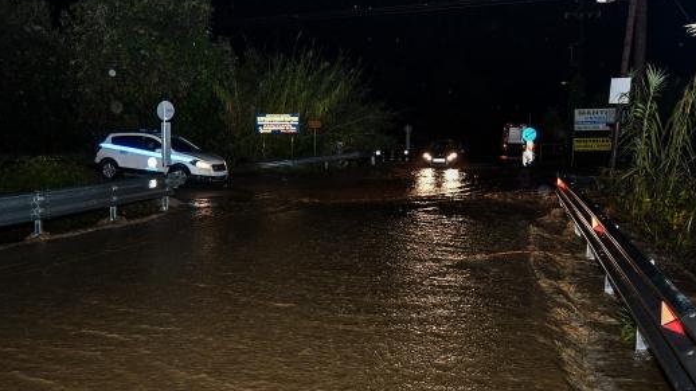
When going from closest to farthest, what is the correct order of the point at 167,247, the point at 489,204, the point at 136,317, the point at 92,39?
the point at 136,317 → the point at 167,247 → the point at 489,204 → the point at 92,39

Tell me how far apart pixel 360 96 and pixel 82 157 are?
1738 centimetres

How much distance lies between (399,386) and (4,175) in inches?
540

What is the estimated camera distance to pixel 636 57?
2443cm

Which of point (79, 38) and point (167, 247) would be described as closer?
point (167, 247)

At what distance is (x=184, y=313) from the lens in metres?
6.88

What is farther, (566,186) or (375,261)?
(566,186)

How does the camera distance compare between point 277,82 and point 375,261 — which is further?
point 277,82

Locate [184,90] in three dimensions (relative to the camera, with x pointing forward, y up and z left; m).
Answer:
(36.08, 4.98, 7.76)

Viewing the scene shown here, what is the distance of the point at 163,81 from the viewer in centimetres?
3555

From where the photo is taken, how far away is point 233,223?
1405 cm

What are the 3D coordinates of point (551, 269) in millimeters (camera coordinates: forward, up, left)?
(9462, -898, -2458)

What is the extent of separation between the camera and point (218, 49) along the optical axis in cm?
3718

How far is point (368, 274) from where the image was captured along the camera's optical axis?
8.86 meters

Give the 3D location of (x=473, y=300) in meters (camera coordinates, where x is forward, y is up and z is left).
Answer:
(7.61, -1.03, -1.23)

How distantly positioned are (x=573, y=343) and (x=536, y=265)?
139 inches

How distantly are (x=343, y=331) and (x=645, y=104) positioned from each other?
8926mm

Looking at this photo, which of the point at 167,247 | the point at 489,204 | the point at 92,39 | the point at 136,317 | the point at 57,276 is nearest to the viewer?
the point at 136,317

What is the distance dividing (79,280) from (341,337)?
3745 mm

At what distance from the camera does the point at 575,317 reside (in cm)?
706

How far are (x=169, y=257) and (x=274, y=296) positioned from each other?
2922 millimetres

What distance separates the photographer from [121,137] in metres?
26.0

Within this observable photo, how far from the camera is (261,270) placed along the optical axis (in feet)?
29.7
